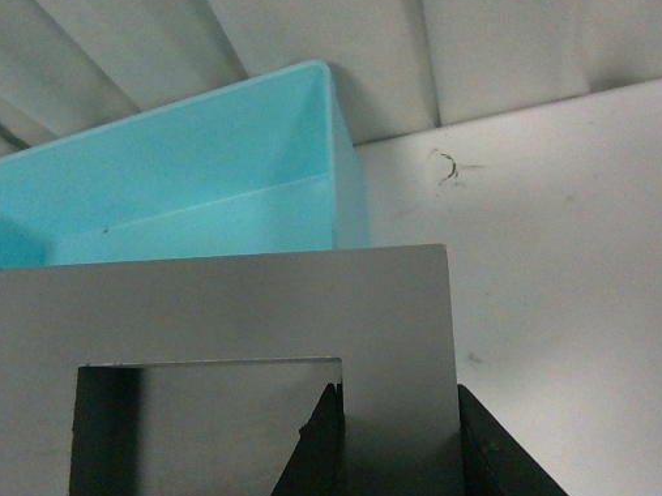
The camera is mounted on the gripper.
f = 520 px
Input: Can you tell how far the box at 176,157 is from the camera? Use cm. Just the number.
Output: 38.6
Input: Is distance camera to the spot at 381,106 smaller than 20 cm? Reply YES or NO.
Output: NO
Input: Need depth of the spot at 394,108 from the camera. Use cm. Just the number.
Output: 37.8
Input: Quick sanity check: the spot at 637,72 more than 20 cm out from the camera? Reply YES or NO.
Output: YES
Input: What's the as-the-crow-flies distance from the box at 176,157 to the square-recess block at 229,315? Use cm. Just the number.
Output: 31.8
